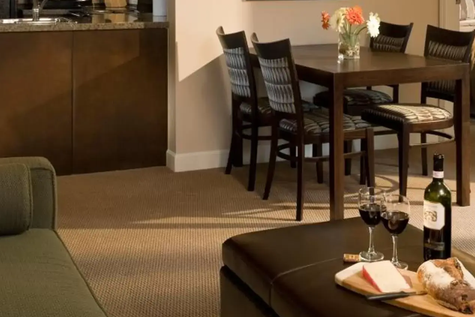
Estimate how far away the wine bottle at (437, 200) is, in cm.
234.6
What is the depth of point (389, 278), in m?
2.205
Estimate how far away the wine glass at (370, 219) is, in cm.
234.6
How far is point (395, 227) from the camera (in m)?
2.285
